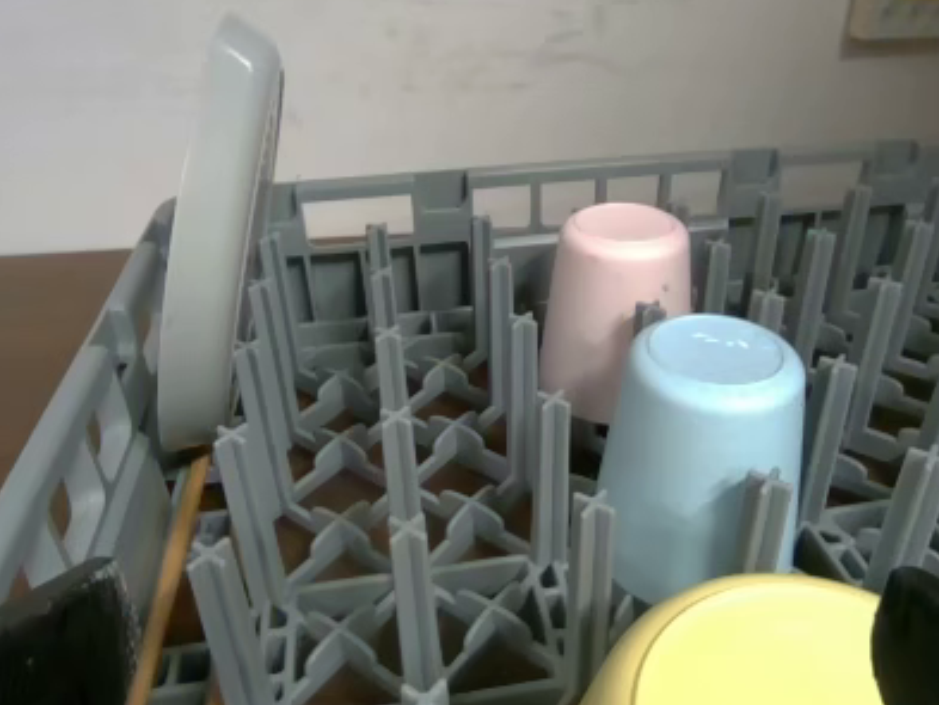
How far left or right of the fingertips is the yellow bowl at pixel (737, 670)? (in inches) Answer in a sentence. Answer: The side offset from the fingertips to the yellow bowl at pixel (737, 670) works out to 2.1 inches right.
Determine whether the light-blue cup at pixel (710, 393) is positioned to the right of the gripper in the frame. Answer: Yes.
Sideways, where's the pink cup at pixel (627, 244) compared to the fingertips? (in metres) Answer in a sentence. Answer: To line the gripper up with the pink cup at pixel (627, 244), it needs to move 0.052 metres right.
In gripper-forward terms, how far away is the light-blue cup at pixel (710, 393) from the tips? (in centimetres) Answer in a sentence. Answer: For the fingertips to be even with the light-blue cup at pixel (710, 393), the arm must advance 13.4 centimetres.
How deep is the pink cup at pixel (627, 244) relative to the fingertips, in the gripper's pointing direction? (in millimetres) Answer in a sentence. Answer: For the fingertips to be even with the pink cup at pixel (627, 244), the arm must advance 242 millimetres.
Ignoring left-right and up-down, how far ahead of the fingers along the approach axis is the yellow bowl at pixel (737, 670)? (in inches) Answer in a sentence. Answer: Depth-wise, along the approach, the yellow bowl at pixel (737, 670) lies in front of the fingers by 2.1 inches.
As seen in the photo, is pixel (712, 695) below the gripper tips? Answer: Yes.
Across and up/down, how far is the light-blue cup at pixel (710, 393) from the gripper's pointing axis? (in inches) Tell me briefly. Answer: It's 2.5 inches right and 1.9 inches down.
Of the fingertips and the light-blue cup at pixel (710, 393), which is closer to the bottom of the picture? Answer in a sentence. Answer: The fingertips are closer to the bottom edge than the light-blue cup at pixel (710, 393).
